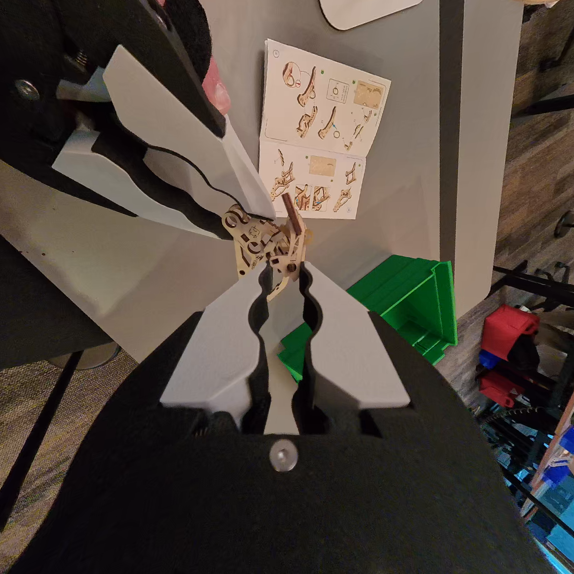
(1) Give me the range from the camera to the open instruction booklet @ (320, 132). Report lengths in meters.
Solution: 0.305 m
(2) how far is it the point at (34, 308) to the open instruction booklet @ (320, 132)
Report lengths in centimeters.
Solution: 39.2 cm
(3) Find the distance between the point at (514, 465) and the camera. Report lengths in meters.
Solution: 3.358 m
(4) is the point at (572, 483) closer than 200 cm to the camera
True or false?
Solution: False
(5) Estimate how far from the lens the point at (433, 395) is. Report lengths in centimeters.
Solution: 6.5 cm
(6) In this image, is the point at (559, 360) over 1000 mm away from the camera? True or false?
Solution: True
